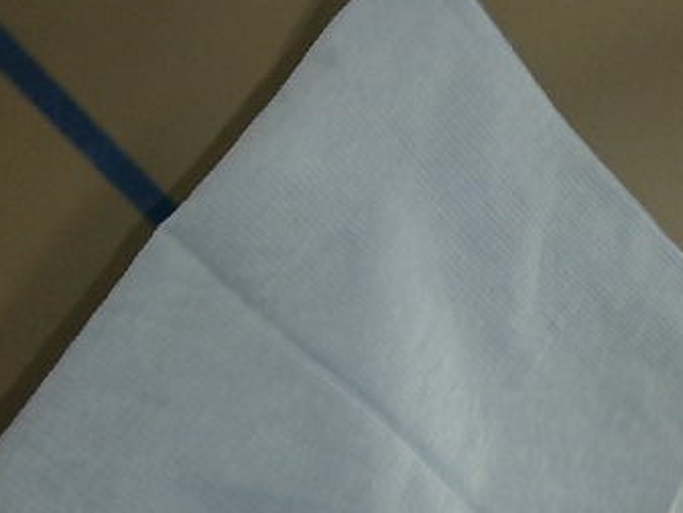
[request] How far is the spot at column 224, row 340 to the spot at column 179, row 357 (inches)?
[reply] Approx. 0.6 inches
[request] Would you say the spot at column 96, row 145 lies more than 10 inches from where the camera is?
[reply] Yes
[request] Say the depth of the spot at column 531, row 263. I need it in inches.
[reply] Approx. 14.3 inches
[request] Find the distance between the spot at column 370, row 286 and the camera. I need it in inches.
[reply] Approx. 13.1 inches
[request] How far back from the lens is the spot at column 9, row 167 (inches)?
[reply] Approx. 11.5 inches
[request] Distance of the spot at column 224, row 340 from camera < 20 inches?
[reply] Yes
[request] Depth reading at the spot at column 179, row 357 (inches)?
[reply] Approx. 12.0 inches
